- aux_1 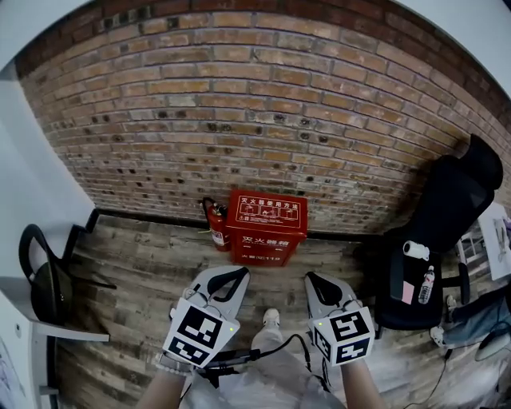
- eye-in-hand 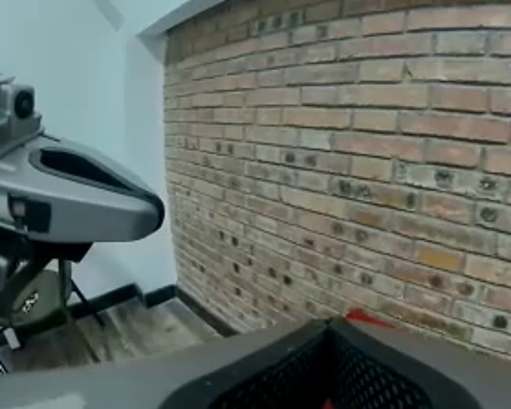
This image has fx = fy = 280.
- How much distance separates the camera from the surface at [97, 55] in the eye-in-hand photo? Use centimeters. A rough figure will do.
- 120 cm.
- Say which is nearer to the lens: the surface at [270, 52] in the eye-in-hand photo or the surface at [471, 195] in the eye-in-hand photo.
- The surface at [471, 195] in the eye-in-hand photo.
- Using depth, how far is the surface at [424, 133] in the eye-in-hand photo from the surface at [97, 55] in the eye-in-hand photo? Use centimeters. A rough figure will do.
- 143 cm.
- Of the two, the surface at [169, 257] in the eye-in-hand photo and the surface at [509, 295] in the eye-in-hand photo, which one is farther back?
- The surface at [169, 257] in the eye-in-hand photo.
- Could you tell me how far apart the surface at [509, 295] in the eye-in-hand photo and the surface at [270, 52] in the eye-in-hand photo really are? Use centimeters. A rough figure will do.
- 93 cm.
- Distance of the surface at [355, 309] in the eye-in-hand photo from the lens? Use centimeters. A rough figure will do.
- 74 cm.
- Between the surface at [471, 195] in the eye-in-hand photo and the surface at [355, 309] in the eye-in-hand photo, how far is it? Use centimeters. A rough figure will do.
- 46 cm.
